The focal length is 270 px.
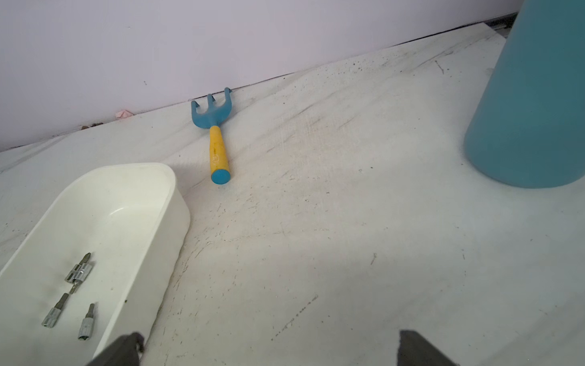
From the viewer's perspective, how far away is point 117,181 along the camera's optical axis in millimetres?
327

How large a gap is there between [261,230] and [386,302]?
0.457 feet

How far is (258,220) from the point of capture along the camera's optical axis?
310mm

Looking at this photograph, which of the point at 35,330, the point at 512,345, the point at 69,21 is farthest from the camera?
the point at 69,21

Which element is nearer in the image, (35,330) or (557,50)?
(557,50)

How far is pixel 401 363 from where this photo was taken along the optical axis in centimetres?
9.6

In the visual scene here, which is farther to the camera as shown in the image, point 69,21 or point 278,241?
point 69,21

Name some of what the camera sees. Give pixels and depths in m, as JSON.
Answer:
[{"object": "storage box", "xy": [171, 207], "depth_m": 0.264}]

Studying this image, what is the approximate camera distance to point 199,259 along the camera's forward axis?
289mm

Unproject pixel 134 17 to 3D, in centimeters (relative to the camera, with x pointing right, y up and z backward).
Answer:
(-25.2, 24.4, -41.3)

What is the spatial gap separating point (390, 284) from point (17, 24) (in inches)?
25.17

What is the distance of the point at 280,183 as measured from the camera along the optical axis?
13.39 inches

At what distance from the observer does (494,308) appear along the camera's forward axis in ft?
0.723

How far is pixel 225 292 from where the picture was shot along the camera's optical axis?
261 mm

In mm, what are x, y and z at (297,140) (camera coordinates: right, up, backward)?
(5, 56, -386)

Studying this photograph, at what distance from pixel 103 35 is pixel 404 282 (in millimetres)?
544

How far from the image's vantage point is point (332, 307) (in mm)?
237

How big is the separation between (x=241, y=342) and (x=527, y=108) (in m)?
0.295
